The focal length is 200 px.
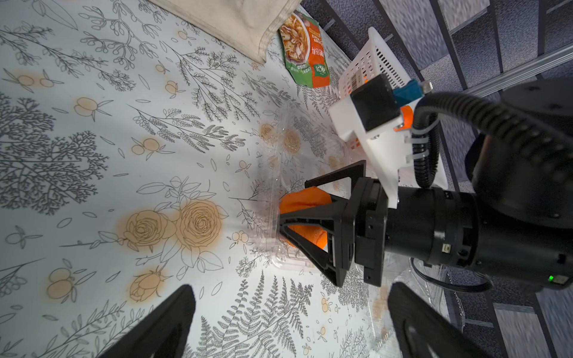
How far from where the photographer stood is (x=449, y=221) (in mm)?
141

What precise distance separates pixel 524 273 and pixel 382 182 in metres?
0.094

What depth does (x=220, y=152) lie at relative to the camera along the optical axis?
21.9 cm

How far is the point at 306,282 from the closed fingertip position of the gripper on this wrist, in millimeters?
179

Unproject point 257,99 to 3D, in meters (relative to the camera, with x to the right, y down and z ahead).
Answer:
(-0.044, -0.100, 0.277)

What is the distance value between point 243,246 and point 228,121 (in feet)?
0.439

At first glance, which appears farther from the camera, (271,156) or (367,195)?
(271,156)

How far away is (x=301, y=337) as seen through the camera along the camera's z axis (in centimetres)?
23.0

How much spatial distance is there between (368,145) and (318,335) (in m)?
0.232

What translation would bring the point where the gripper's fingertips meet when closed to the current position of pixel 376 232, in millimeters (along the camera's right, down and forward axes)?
(59, -15, 42)

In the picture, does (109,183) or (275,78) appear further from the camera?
(275,78)

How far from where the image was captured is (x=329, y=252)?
16.6 centimetres

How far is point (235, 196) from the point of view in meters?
0.218

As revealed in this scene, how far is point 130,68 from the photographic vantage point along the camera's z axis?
7.03 inches

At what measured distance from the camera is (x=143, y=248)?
15.4 centimetres

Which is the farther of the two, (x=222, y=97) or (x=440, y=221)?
(x=222, y=97)

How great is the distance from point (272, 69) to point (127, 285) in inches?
11.79

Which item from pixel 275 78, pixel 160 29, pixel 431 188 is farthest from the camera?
pixel 275 78

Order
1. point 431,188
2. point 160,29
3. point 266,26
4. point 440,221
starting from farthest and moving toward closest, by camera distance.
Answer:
point 266,26
point 160,29
point 431,188
point 440,221

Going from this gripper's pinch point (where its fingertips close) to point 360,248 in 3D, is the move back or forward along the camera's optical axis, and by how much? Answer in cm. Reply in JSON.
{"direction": "forward", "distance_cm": 5.4}

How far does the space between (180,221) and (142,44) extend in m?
0.162

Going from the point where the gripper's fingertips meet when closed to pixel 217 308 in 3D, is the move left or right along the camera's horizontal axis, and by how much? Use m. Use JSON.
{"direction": "left", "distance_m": 0.064}

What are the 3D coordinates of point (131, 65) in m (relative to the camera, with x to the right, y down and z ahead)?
(-0.142, -0.094, 0.180)

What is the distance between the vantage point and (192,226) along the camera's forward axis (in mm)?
181

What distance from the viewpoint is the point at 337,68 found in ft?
1.578

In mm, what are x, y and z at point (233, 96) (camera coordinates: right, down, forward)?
(-69, -95, 250)

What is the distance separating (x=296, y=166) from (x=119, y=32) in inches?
8.96
